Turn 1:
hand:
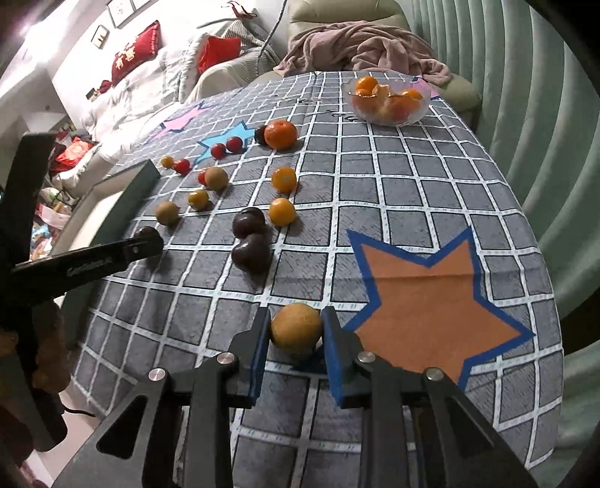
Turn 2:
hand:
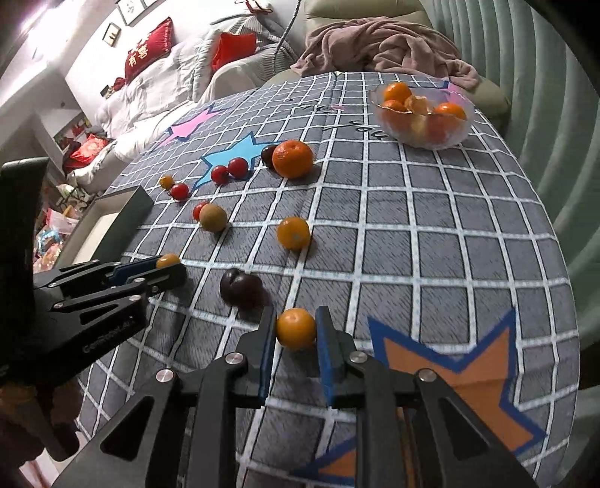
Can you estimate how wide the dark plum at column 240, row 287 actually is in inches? approx. 1.2 in
